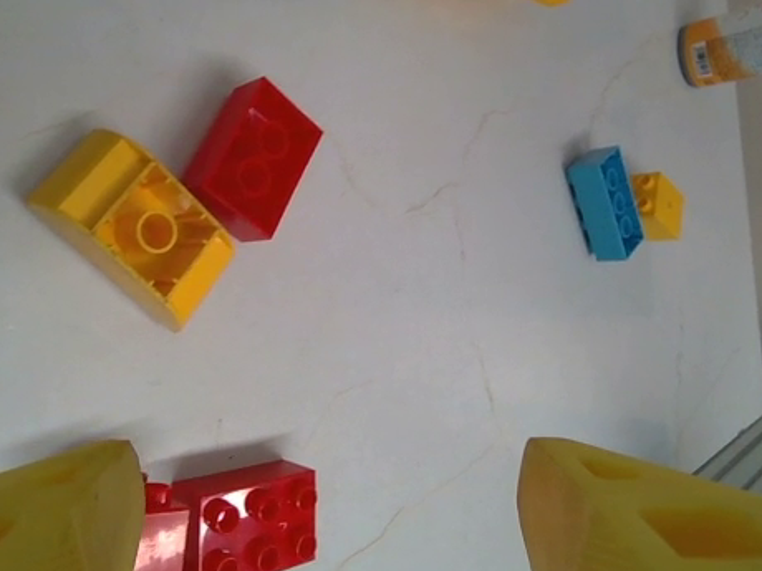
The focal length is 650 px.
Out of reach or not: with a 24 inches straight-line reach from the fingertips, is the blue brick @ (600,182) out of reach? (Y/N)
N
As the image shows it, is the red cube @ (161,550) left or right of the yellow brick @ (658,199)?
left
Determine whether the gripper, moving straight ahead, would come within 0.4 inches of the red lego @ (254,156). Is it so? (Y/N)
N
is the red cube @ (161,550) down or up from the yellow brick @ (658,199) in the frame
down
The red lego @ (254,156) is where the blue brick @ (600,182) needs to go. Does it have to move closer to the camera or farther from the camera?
closer
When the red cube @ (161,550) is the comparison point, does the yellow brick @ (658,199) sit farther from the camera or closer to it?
farther
